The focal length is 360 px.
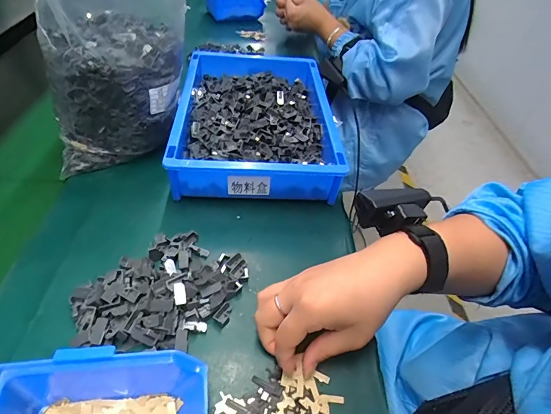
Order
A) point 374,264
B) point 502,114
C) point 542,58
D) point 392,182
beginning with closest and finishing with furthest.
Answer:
point 374,264 → point 542,58 → point 502,114 → point 392,182

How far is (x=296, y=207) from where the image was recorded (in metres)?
0.45

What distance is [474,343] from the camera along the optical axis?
1.281ft

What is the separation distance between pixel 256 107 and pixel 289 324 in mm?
322

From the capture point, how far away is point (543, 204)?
31.1cm

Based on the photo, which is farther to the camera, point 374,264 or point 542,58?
point 542,58

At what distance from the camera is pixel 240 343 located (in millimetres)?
324

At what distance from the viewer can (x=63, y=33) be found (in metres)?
0.37

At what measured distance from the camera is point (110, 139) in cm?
44.5

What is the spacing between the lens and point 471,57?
1.04 meters

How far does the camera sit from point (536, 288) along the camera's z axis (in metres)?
0.32

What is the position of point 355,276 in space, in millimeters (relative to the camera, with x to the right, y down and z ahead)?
(65, 56, 288)

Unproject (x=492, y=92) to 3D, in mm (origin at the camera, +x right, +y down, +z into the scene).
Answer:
(799, -423, 1311)

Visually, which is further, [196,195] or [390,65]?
[390,65]

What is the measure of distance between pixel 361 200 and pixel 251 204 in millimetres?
154

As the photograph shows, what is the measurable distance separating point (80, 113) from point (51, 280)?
196 mm

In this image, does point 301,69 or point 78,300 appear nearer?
point 78,300

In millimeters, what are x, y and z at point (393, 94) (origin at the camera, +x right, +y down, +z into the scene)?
(232, -220, 699)

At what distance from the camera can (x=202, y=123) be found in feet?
1.64

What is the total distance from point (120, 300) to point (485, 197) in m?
0.36

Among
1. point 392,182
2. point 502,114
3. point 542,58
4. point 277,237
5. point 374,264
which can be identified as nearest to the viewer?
point 374,264

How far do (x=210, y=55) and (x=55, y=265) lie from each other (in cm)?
39.9

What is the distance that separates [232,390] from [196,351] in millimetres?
47
